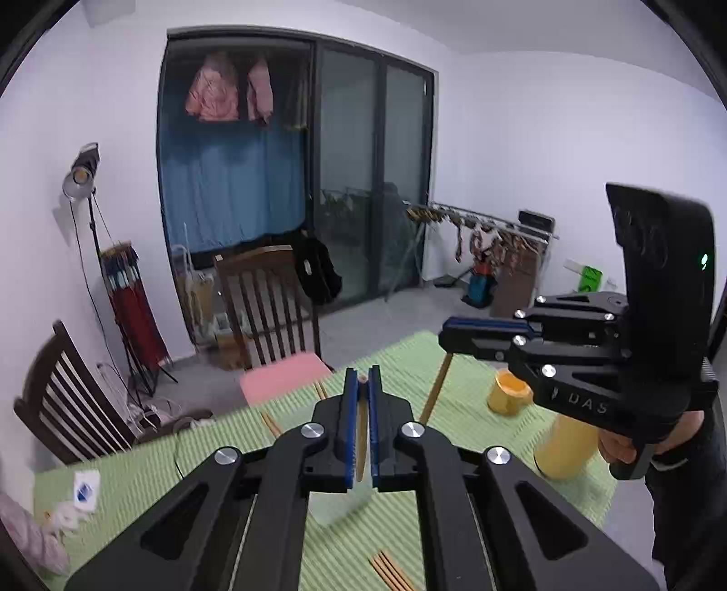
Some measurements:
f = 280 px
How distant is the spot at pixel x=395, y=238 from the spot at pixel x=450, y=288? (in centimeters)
89cm
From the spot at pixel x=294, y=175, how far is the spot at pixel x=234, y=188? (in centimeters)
66cm
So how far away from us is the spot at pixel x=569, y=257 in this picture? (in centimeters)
191cm
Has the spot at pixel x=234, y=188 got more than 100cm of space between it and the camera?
yes
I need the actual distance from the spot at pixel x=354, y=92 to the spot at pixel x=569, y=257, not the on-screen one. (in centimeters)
226cm
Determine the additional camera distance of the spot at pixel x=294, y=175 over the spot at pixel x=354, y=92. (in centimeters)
100cm
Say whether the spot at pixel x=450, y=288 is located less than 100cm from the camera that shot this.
no
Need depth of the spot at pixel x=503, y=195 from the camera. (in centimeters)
221cm
